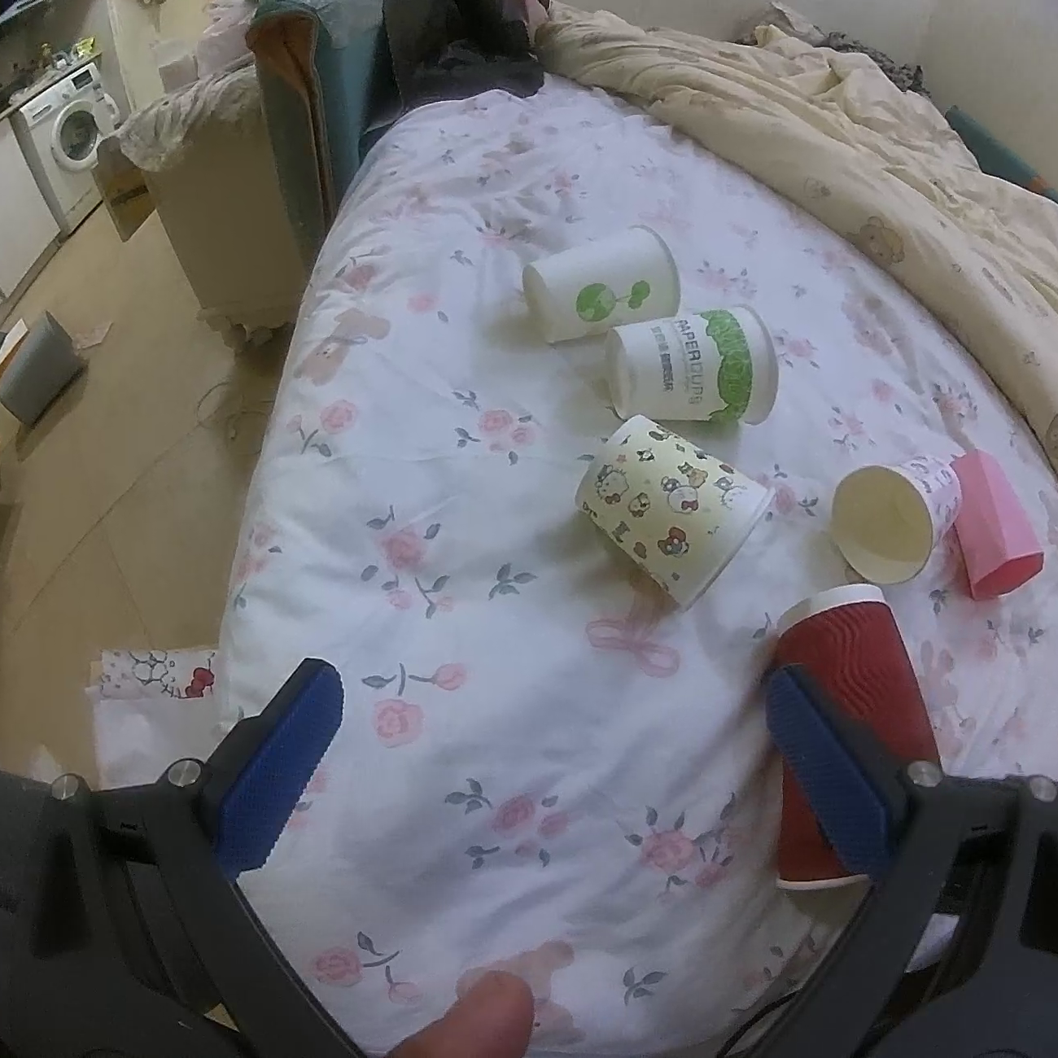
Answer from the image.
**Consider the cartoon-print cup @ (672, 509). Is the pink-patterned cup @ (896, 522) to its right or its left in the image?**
right

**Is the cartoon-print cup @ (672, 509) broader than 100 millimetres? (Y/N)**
N

